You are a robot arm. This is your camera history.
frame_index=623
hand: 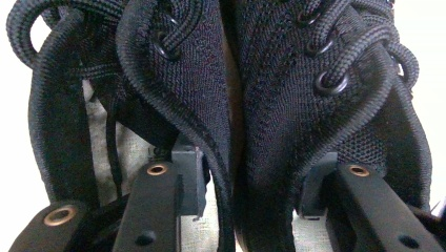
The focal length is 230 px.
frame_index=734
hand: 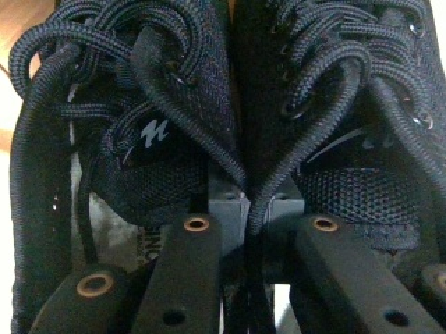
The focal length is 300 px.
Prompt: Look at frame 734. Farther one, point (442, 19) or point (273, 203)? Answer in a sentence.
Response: I'd go with point (442, 19).

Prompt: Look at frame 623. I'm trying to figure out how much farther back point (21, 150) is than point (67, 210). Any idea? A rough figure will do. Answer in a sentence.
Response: The gap is 11 cm.

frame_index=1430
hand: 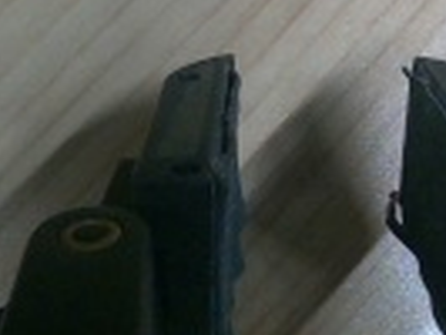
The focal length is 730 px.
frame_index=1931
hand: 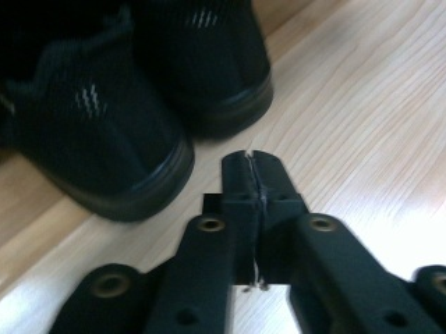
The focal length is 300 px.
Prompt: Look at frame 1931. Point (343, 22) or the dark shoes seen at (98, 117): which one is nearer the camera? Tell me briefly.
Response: Should be the dark shoes seen at (98, 117).

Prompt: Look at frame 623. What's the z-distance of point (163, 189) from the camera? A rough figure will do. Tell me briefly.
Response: Somewhere near 6 cm.

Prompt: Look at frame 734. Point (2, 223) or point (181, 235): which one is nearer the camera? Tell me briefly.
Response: Point (181, 235), by the look of it.

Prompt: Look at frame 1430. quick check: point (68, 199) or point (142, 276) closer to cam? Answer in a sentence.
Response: Point (142, 276) is closest.

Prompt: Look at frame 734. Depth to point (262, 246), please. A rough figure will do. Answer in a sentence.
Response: Its depth is about 8 cm.

